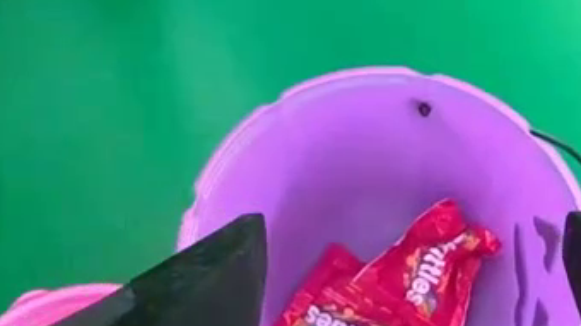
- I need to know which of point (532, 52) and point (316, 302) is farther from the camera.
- point (532, 52)
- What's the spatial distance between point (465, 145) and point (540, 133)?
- 12.4 cm
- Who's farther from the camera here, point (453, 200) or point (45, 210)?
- point (45, 210)
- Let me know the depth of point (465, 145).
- 28.3 cm
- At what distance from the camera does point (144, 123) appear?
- 44.1 cm
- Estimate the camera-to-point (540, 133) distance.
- 37.3 cm
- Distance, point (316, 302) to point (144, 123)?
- 19.7 cm
